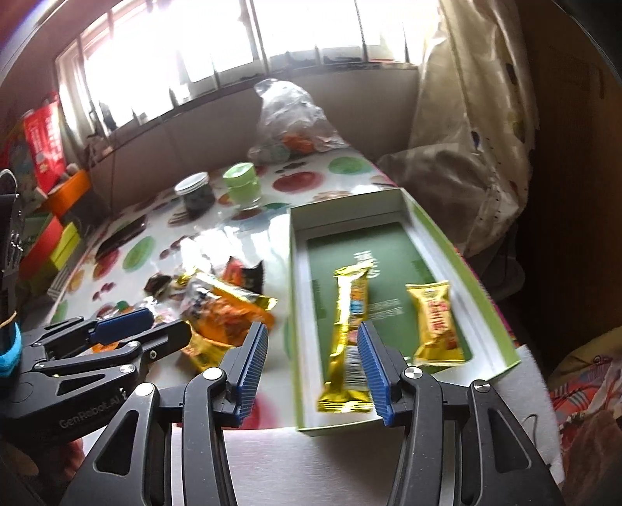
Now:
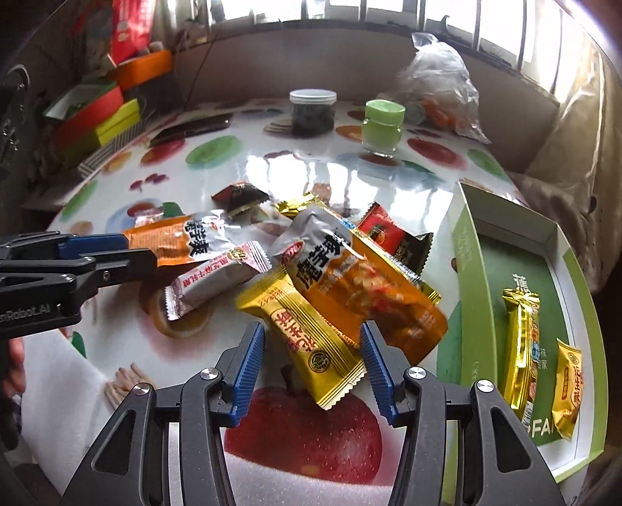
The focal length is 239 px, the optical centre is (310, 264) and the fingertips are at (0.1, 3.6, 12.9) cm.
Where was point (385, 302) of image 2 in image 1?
[231, 318]
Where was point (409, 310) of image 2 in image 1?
[246, 318]
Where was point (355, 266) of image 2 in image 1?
[214, 304]
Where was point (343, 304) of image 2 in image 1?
[213, 327]
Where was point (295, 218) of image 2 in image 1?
[187, 286]
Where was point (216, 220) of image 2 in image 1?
[147, 304]
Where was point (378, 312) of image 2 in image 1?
[229, 325]
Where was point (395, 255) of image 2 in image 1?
[241, 285]
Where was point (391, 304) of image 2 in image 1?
[234, 318]
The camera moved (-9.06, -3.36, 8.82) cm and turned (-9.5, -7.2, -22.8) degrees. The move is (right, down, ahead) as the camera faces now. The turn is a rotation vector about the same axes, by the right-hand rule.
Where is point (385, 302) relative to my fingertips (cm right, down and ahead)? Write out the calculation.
Match in image 1: (231, 318)
Lens distortion: too large to triangulate
Estimated depth ≈ 12.1 cm
Right of the camera ≈ 4.0 cm
Down from the camera ≈ 2.0 cm
From the fingertips = (right, down, depth) − fingertips = (4.0, 2.0, 12.1) − (0.1, 3.6, 12.9) = (3.9, -1.6, -0.8) cm
Between the fingers? no
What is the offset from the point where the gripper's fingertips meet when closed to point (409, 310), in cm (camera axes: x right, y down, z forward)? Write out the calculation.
Match in image 1: (246, 318)
Lens distortion: too large to triangulate
Estimated depth ≈ 11.6 cm
Right of the camera ≈ 5.2 cm
Down from the camera ≈ 2.4 cm
From the fingertips = (right, down, depth) − fingertips = (5.2, 2.4, 11.6) − (0.1, 3.6, 12.9) = (5.1, -1.2, -1.3) cm
Between the fingers? no
